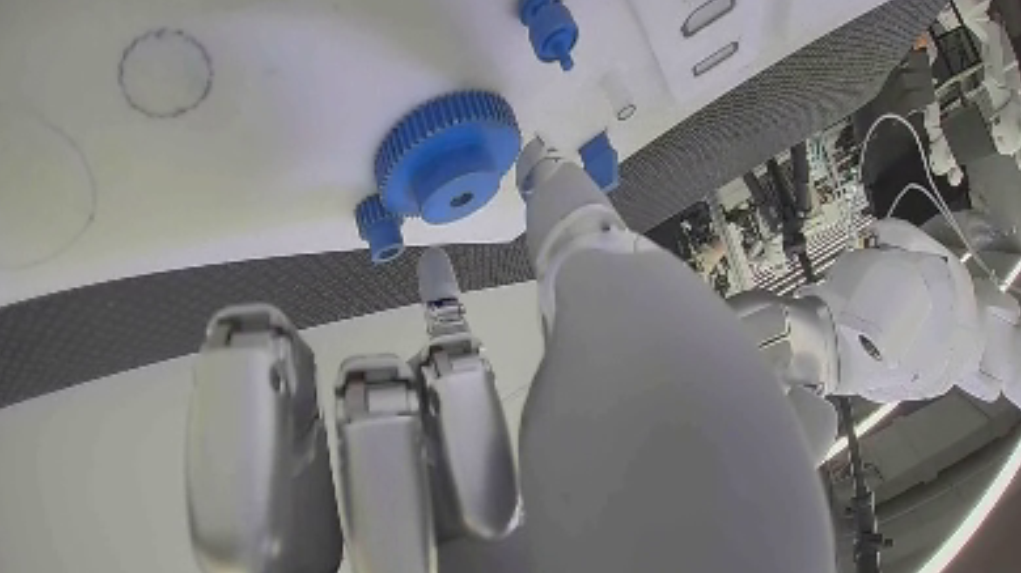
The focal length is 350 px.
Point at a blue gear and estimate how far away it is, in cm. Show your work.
Pixel: (443, 160)
Endpoints: (380, 191), (516, 123)
Apparent size = √((516 − 380)² + (191 − 123)²) = 152 px
Physical size ≈ 5.7 cm
Depth = focal length × physical size ÷ apparent size = 350 × 5.7 ÷ 152 = 13.1 cm
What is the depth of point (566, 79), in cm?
13.6
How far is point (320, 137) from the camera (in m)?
0.10
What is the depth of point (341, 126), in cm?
10.0
